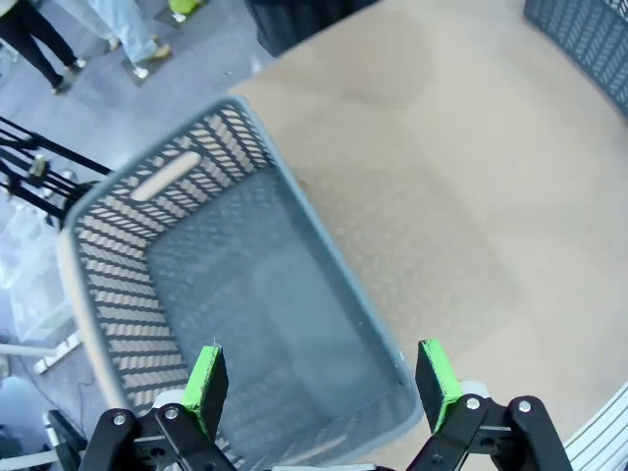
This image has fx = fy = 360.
Measured from the camera, the closer of point 443,313 and point 200,193 is point 443,313.
From the viewpoint of this photo, point 537,178 is 337 mm away.
The estimated depth of point 115,358 from the camera is 266 mm.
